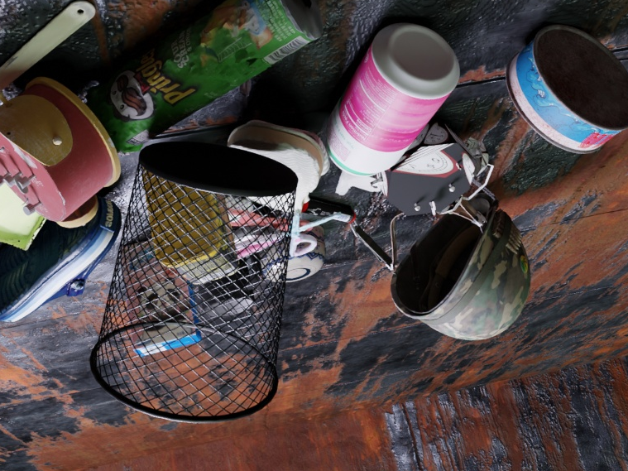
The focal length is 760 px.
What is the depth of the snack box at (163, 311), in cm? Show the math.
Opposite edges: (167, 277), (167, 350)
True size ~ 9.8 cm
Apparent size = 350 - 277 = 73 px
Depth = focal length * true size / apparent size = 760 * 9.8 / 73 = 102.0 cm
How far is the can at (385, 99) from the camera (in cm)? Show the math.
Opposite edges: (430, 28), (351, 174)
True size ~ 16.7 cm
Apparent size = sqrt((430 - 351)**2 + (174 - 28)**2) = 166 px
Depth = focal length * true size / apparent size = 760 * 16.7 / 166 = 76.5 cm
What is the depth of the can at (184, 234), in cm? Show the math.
Opposite edges: (145, 172), (234, 271)
True size ~ 15.3 cm
Apparent size = sqrt((234 - 145)**2 + (271 - 172)**2) = 133 px
Depth = focal length * true size / apparent size = 760 * 15.3 / 133 = 87.4 cm
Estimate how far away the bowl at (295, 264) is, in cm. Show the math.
Opposite edges: (262, 270), (324, 240)
True size ~ 10.2 cm
Apparent size = sqrt((324 - 262)**2 + (270 - 240)**2) = 69 px
Depth = focal length * true size / apparent size = 760 * 10.2 / 69 = 112.3 cm
